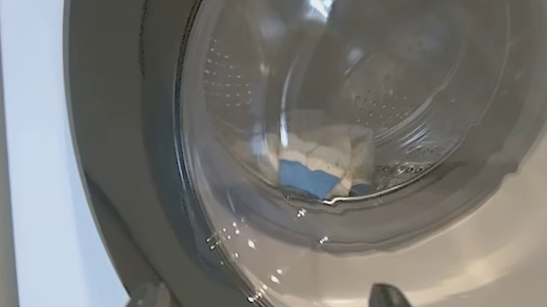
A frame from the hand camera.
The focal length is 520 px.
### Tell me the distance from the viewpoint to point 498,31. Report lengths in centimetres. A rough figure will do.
42cm

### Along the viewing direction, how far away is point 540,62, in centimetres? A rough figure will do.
42cm

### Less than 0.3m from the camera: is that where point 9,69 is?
nope

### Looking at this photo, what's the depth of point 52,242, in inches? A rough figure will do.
19in

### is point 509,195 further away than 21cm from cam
yep

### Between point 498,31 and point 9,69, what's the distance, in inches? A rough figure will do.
15in

